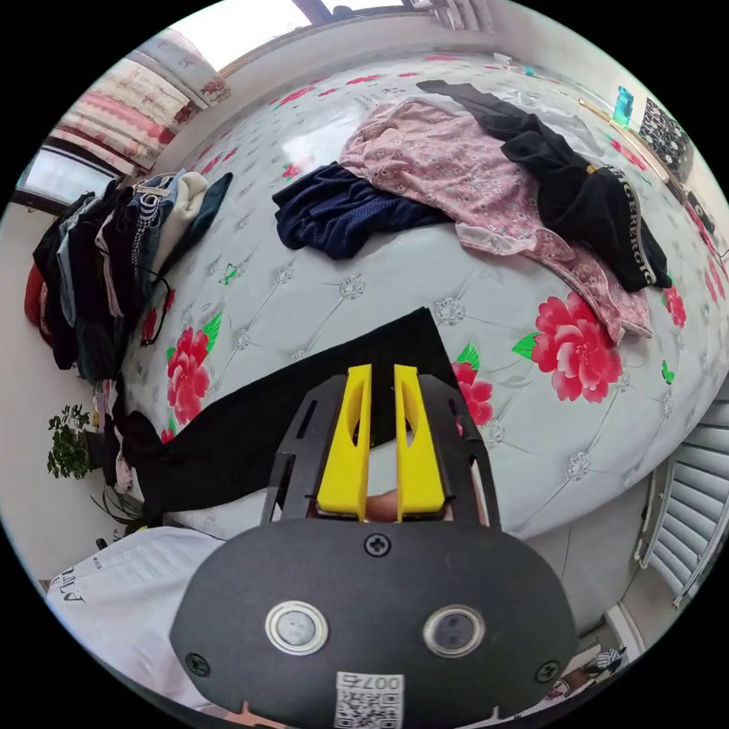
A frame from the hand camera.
Input: Pixel (235, 228) is how far from the camera? Roughly is fine. Say it as you would aloud.
Output: forty-one centimetres
Input: Report the depth value at pixel (461, 334). Roughly is fine. Say it as you would aloud.
Output: twenty-four centimetres
Input: I need the actual distance from pixel (246, 304) to pixel (461, 334), not the on-screen one. Roughly is fine. Say it as you would aloud.
Output: thirty-four centimetres
Input: What's the camera depth reading for pixel (189, 335)? Roughly is fine. Say it as you would aloud.
Output: forty centimetres
Input: Now determine: pixel (246, 304) or pixel (552, 484), which is farther from the camera?
Output: pixel (246, 304)
